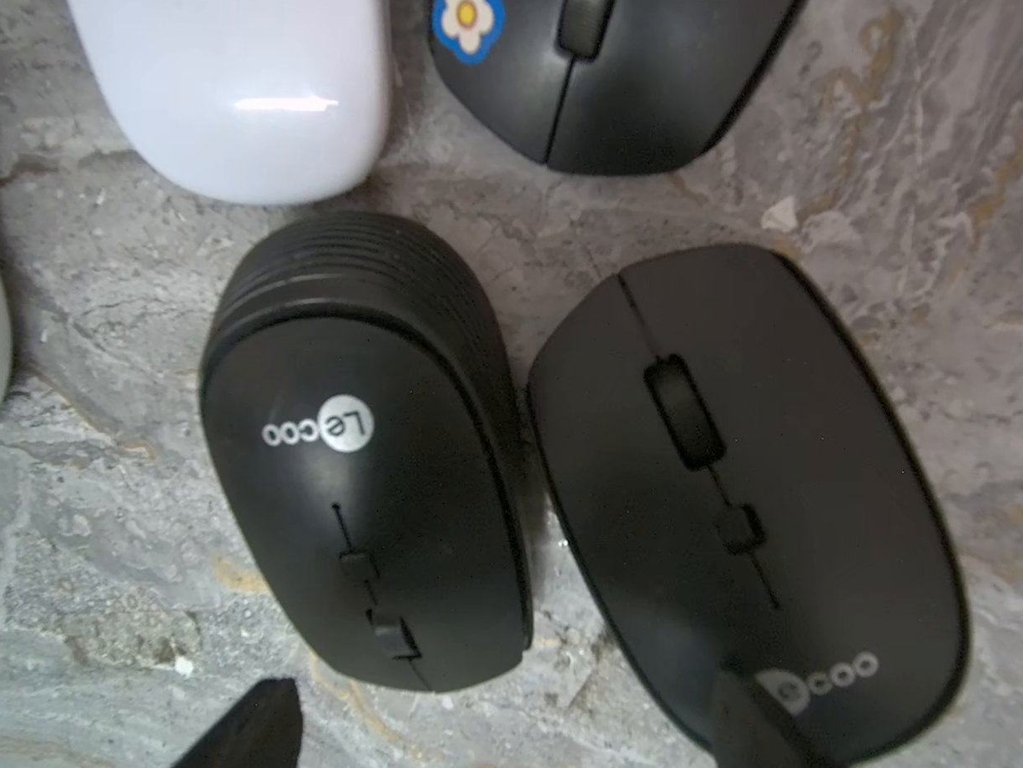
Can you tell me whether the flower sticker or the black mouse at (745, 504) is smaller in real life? The flower sticker.
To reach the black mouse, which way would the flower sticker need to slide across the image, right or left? Right.
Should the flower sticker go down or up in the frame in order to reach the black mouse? Down.
